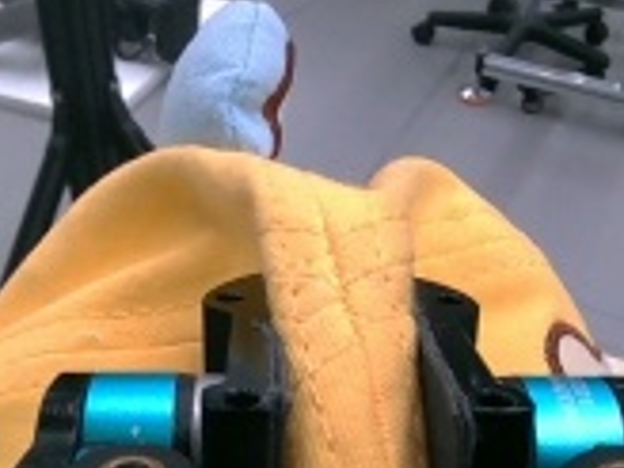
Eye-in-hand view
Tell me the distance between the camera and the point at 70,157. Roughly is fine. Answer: 1.4 m.
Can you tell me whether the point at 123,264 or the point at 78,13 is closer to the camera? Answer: The point at 123,264.
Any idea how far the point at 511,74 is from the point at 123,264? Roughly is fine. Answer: 1.9 m.
